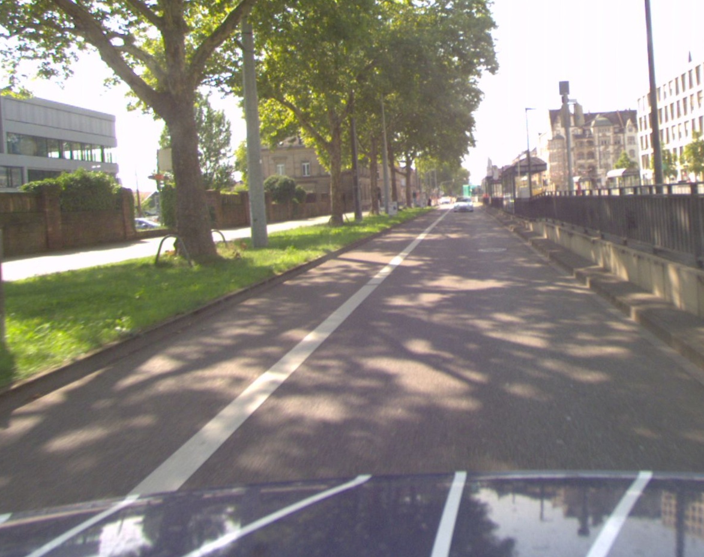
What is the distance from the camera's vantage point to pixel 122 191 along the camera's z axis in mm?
27380

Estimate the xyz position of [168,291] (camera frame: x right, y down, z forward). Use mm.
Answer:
(-2883, 149, 10012)

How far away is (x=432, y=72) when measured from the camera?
24420mm

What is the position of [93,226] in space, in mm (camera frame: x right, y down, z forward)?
(-10441, -2377, 25642)

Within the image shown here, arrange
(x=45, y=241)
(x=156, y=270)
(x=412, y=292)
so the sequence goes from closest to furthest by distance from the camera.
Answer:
(x=412, y=292)
(x=156, y=270)
(x=45, y=241)

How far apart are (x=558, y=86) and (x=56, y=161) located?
74210 mm

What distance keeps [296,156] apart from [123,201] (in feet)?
175

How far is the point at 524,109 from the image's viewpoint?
807 inches

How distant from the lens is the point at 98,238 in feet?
85.2

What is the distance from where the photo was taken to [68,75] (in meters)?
20.4

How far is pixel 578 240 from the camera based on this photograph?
11.0 m

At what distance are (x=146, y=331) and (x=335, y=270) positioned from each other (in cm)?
635

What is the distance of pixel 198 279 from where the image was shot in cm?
1219

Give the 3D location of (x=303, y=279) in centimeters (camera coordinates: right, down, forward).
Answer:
(-88, -2, 1212)

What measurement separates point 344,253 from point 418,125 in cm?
3474

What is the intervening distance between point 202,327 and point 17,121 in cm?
7205

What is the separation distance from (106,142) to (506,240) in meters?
77.7

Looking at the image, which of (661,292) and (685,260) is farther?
(661,292)

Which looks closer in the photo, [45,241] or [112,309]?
[112,309]

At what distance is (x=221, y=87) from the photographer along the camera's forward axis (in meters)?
26.8

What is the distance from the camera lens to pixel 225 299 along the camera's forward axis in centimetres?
923

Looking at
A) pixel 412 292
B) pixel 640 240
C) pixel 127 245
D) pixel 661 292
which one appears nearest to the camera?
pixel 661 292

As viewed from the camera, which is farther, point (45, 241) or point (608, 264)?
point (45, 241)
